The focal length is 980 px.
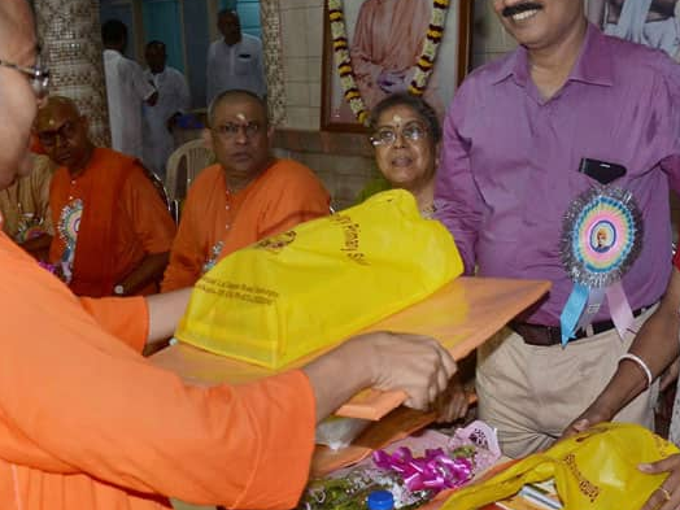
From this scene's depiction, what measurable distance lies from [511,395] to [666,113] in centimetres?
90

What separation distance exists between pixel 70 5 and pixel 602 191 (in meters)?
6.00

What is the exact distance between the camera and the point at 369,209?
1.94 meters

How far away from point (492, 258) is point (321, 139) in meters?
3.69

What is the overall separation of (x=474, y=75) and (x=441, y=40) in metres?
2.63

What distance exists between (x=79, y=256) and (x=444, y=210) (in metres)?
2.23

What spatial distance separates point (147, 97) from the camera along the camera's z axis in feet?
31.3

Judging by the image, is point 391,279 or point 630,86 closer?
point 391,279

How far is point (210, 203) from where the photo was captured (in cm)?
398

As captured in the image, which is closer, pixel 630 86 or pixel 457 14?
pixel 630 86

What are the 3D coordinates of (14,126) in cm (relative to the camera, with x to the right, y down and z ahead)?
(-45, -18, 137)

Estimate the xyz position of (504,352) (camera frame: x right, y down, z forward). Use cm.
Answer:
(47, 28, 282)

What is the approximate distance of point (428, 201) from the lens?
134 inches

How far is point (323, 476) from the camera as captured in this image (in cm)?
217

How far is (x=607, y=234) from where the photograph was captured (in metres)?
2.59

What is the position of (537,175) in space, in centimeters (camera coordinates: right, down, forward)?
(55, -22, 271)

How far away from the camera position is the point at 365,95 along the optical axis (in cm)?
601

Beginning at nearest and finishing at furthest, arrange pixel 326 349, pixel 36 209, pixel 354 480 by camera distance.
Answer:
pixel 326 349, pixel 354 480, pixel 36 209

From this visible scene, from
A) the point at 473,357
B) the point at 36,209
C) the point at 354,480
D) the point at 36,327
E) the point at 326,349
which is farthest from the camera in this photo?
the point at 36,209

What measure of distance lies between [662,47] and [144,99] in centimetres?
619

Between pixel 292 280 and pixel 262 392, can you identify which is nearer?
pixel 262 392

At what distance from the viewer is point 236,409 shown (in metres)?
1.24

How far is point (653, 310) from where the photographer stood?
8.61 feet
